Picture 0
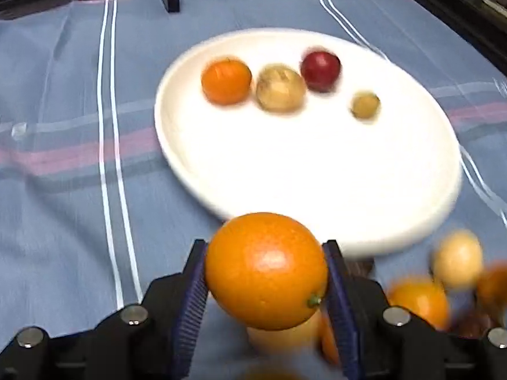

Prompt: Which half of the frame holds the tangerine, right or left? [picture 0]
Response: right

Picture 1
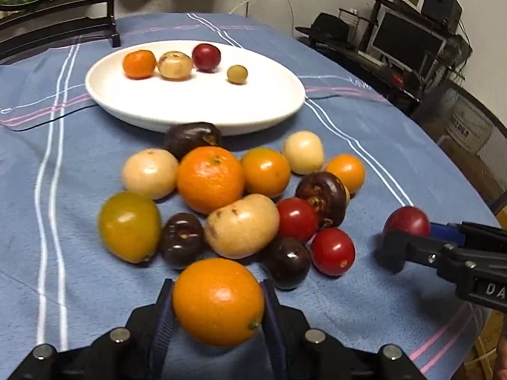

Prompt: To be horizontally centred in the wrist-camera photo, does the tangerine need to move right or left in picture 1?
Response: right

